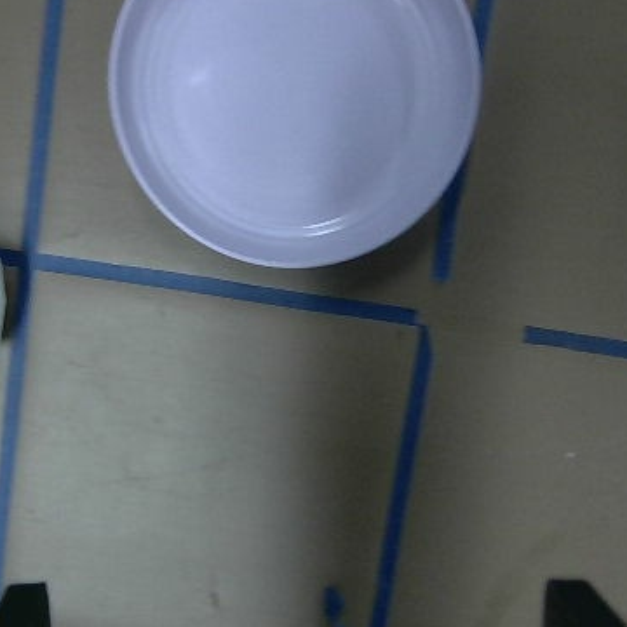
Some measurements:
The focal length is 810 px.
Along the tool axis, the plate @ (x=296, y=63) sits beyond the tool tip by 0.31 m.
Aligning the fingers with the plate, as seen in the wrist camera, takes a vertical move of 0.16 m up.
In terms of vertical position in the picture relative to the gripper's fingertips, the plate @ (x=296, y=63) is further up.
